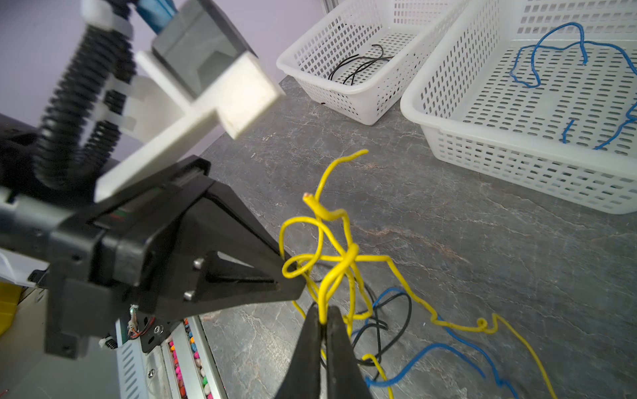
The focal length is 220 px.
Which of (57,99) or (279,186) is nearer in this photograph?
(57,99)

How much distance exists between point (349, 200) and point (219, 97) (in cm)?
27.8

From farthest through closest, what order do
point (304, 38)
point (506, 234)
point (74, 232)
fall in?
point (304, 38) → point (506, 234) → point (74, 232)

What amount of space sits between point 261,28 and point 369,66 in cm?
33.4

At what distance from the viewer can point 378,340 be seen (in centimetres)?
24.8

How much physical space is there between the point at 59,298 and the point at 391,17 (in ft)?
2.28

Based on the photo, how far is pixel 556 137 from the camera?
0.901 ft

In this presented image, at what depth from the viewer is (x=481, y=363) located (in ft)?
0.69

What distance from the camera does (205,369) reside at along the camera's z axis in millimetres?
307

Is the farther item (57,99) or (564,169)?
(564,169)

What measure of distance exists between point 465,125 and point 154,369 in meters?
0.49

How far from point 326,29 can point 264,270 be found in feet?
1.74

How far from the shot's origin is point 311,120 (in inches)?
19.28

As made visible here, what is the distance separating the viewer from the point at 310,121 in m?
0.49

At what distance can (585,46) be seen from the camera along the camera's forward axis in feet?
1.06

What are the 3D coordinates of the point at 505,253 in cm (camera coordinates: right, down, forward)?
(20.5, 5.5, 24.4)

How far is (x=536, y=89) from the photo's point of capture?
0.32 metres

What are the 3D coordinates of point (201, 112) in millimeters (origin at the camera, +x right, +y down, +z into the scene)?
(-49, -34, 93)

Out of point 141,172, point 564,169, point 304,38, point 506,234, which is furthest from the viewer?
point 304,38

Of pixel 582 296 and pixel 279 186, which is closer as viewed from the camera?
pixel 582 296

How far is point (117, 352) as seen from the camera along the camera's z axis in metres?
0.37

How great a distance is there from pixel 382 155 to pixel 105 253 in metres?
0.35

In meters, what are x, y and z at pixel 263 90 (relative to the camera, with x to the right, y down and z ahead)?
(-0.023, -0.042, 0.091)
